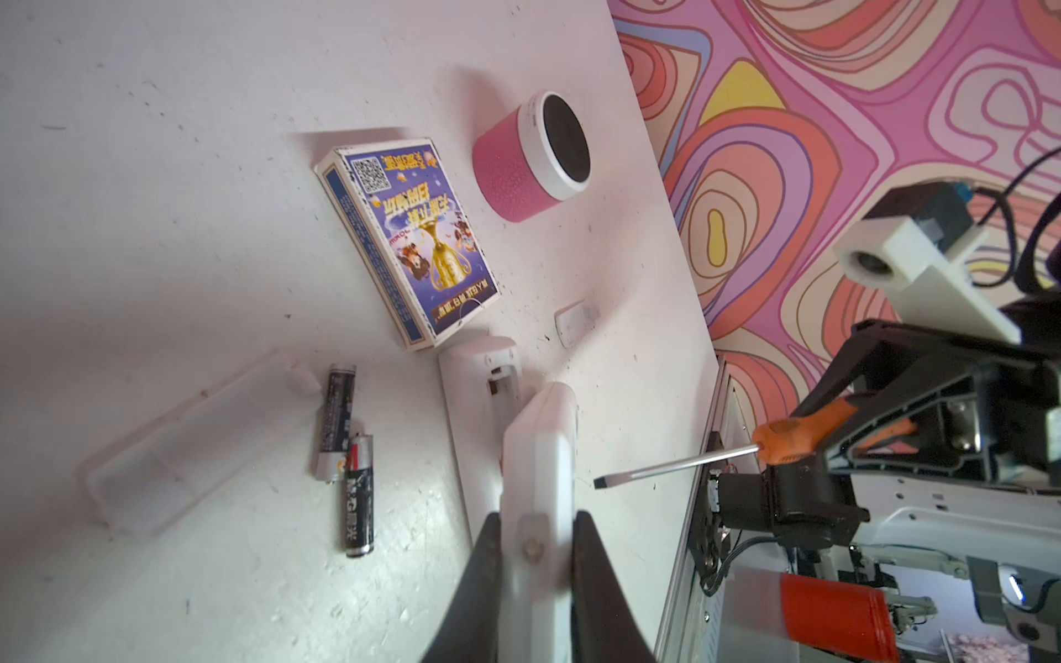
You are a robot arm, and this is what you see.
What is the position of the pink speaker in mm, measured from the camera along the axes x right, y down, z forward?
(-1, -95, 221)

